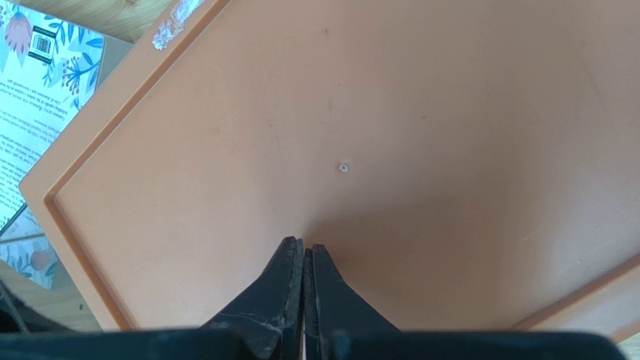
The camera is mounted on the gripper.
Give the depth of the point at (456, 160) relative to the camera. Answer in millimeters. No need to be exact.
about 138 millimeters
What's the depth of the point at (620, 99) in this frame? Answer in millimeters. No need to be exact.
about 123 millimeters
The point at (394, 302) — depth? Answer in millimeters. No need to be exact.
about 146 millimeters
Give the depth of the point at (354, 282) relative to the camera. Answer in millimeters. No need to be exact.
about 150 millimeters
